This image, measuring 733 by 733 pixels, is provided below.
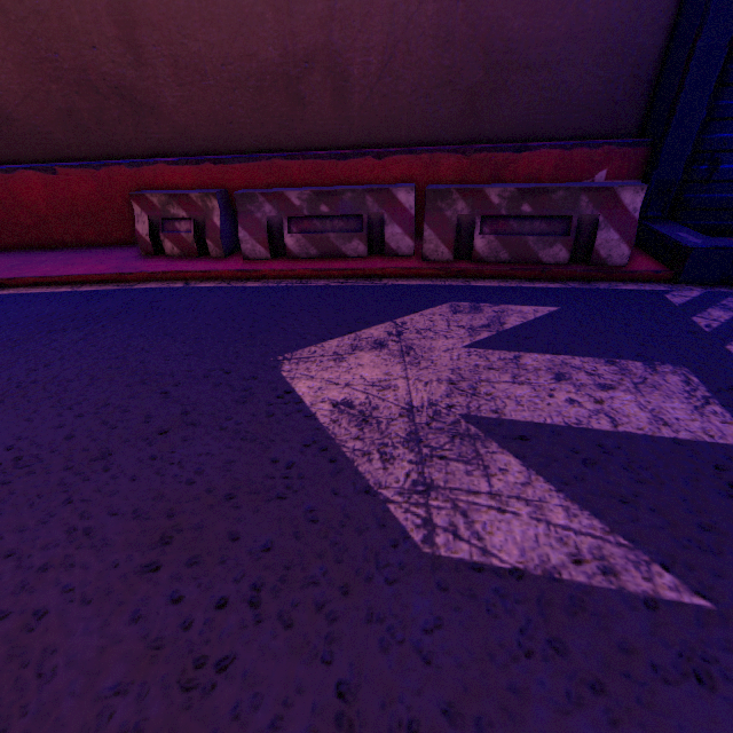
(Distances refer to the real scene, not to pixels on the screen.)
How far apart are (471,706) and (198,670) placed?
975 mm

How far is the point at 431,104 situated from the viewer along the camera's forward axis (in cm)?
562

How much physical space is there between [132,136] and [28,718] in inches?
295

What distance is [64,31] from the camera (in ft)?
17.6

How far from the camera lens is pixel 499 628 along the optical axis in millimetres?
1421

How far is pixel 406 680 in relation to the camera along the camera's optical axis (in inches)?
51.0

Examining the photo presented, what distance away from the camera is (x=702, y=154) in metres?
4.90

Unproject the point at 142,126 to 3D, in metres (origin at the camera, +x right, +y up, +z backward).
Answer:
(-3.68, 3.94, -6.02)

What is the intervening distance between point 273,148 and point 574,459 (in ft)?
21.0

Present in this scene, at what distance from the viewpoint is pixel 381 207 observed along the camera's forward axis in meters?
5.00

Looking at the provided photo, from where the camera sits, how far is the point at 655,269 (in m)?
4.33

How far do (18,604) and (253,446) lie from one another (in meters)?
1.19

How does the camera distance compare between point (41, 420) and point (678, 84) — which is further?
point (678, 84)

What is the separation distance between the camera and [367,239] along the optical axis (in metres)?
5.10

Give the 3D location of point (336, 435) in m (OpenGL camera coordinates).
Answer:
(-0.20, -0.45, -2.36)

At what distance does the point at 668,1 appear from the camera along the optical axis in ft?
15.2

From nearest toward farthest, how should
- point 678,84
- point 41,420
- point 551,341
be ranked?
point 41,420 < point 551,341 < point 678,84

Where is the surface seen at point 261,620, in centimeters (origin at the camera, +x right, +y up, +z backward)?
(-42, -102, -148)

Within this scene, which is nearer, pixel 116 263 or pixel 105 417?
pixel 105 417

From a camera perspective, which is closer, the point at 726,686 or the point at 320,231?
the point at 726,686

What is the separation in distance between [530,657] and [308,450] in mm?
1436

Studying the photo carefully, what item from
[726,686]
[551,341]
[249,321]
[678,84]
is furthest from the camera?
[678,84]

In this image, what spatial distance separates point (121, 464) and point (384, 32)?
638 centimetres
